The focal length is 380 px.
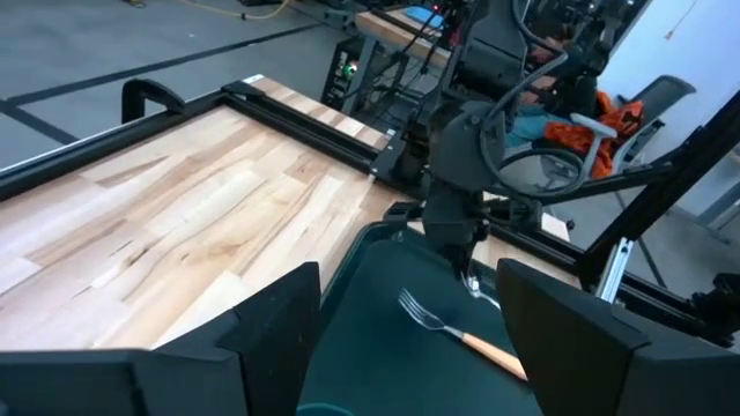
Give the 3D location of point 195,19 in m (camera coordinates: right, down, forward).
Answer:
(-1.635, -1.773, 3.410)

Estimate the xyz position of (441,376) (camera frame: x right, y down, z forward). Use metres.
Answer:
(0.075, 0.183, 0.414)

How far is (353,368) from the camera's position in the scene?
0.385 metres

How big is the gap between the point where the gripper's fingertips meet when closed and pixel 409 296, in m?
0.392

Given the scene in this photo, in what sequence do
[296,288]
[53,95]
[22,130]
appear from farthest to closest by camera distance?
[53,95] > [22,130] > [296,288]

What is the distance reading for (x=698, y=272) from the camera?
3.066 metres

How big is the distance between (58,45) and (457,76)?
2.919 metres

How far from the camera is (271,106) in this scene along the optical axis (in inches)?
28.76

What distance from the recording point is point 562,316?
0.074m

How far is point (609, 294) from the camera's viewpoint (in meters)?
0.611

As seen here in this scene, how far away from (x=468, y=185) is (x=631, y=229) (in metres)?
0.431

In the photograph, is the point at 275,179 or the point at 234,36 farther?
the point at 234,36

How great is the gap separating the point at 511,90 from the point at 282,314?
0.347 m

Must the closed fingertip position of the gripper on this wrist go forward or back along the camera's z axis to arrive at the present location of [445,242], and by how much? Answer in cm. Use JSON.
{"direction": "forward", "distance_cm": 32.4}

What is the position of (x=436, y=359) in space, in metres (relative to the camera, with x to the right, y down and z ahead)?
(0.072, 0.170, 0.428)

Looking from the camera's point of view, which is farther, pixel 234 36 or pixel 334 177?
pixel 234 36

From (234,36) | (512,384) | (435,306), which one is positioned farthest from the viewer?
(234,36)

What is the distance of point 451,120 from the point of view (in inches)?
12.97

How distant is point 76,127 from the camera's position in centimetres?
179.3

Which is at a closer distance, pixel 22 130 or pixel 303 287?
pixel 303 287

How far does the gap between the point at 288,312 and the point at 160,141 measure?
22.62 inches

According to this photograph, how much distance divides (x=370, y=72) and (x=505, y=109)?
192.6 cm

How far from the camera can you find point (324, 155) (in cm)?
68.7

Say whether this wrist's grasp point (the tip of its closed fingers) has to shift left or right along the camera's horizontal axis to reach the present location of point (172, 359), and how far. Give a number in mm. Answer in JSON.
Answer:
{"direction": "left", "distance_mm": 33}

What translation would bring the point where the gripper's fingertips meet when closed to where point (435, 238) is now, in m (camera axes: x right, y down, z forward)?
(0.060, 0.011, 0.318)

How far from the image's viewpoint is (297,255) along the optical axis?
1.573 feet

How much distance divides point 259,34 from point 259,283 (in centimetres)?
390.9
